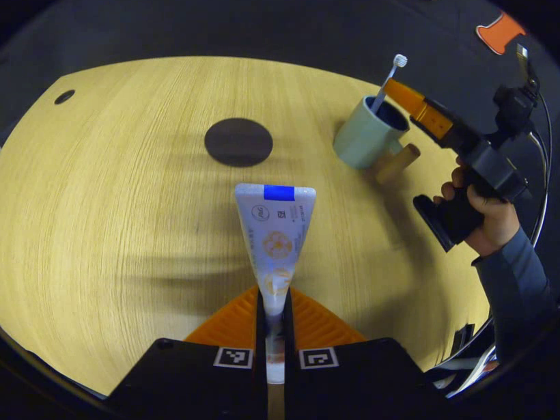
how wide the dark round coaster located at (238, 141) is in meters?
Answer: 0.087 m
